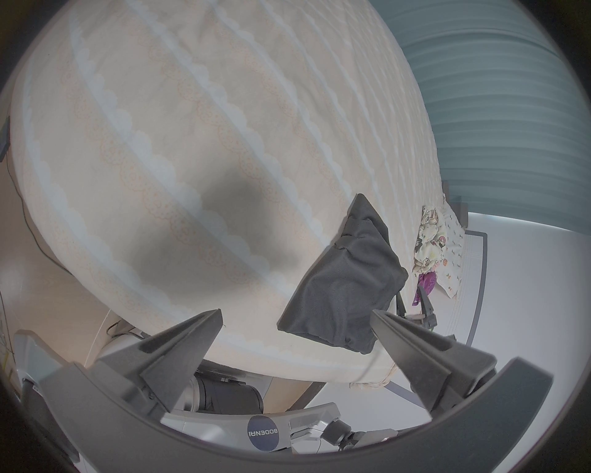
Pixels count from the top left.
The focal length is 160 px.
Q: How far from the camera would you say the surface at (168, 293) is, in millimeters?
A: ~103 mm
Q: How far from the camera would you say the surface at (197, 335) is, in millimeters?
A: ~63 mm
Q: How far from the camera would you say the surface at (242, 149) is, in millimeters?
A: ~124 mm
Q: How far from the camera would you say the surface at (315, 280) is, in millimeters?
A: ~181 mm
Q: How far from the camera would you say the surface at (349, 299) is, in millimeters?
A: ~221 mm
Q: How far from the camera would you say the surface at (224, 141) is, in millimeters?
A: ~113 mm
